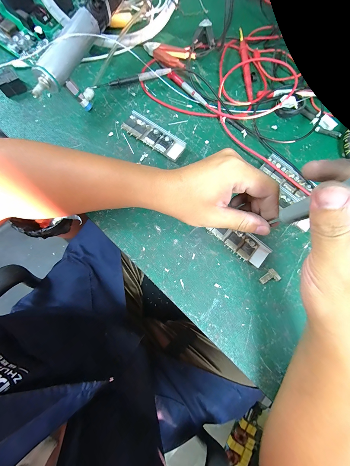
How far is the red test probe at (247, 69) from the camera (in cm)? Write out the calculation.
Edge pixels: (239, 27), (252, 101)
Actual size ≈ 13.0 cm
Apparent size = √((252 - 239)² + (101 - 27)²) = 75 px
Focal length ≈ 180 px
Depth = focal length · actual size / apparent size = 180 · 13.0 / 75 = 31.2 cm
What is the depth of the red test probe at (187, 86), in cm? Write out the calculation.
Edge pixels: (169, 73), (207, 106)
Actual size ≈ 8.2 cm
Apparent size = √((207 - 169)² + (106 - 73)²) = 50 px
Depth = focal length · actual size / apparent size = 180 · 8.2 / 50 = 29.5 cm
